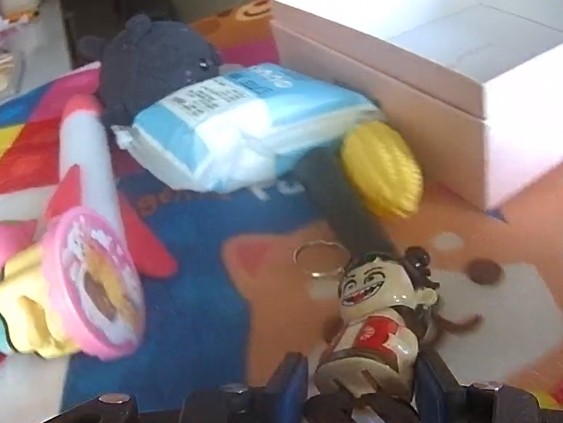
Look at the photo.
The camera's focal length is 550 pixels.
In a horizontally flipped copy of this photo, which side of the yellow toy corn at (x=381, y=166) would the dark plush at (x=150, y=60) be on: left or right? right
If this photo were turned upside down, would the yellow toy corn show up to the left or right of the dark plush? left
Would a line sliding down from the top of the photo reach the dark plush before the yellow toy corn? yes
